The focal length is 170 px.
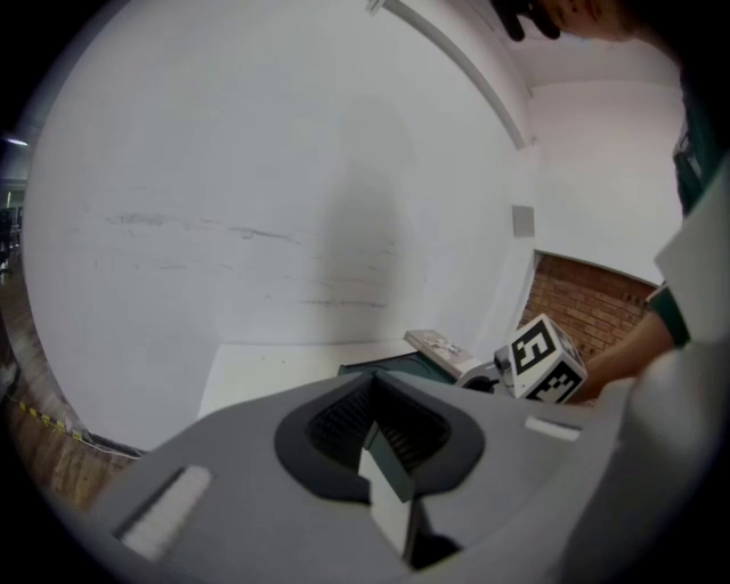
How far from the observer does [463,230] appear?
66.9 cm

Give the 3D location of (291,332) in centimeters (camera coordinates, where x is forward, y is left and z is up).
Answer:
(44.2, 20.6, -11.5)

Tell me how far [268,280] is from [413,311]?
51.1 cm

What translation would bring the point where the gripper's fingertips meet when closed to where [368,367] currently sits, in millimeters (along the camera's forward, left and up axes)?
(235, 3, -110)

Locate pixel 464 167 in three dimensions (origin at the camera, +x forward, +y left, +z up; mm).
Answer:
(570, -411, 520)

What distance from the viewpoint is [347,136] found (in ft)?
1.153

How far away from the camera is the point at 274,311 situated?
1.329 feet

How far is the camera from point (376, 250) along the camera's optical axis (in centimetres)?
49.7

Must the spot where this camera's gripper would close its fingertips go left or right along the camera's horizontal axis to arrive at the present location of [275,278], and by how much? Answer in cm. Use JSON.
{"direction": "left", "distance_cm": 22.8}

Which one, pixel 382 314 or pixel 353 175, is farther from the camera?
pixel 382 314

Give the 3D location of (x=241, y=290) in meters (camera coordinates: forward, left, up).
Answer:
(0.352, 0.295, 0.001)

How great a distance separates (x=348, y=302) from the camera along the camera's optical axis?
50.3cm

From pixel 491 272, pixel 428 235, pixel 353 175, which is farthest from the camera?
pixel 491 272

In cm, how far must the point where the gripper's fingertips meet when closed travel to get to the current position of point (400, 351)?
51.2

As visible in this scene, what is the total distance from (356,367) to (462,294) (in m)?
0.702

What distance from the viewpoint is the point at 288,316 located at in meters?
0.427

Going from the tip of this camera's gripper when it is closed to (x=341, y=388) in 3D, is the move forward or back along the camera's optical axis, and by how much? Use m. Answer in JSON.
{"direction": "back", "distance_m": 0.027}

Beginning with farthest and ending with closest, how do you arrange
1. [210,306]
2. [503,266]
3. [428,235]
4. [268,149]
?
[503,266] → [428,235] → [210,306] → [268,149]

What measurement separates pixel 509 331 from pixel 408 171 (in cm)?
123.6

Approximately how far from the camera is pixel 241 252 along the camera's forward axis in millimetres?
331

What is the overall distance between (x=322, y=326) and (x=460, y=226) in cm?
66.6

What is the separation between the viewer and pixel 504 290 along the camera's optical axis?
100.5 cm

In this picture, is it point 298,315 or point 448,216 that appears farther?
point 448,216

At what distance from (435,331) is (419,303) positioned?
18.0 centimetres

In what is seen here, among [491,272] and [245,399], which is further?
[491,272]

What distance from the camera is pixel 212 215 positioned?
276 mm

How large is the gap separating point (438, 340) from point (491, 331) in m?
0.728
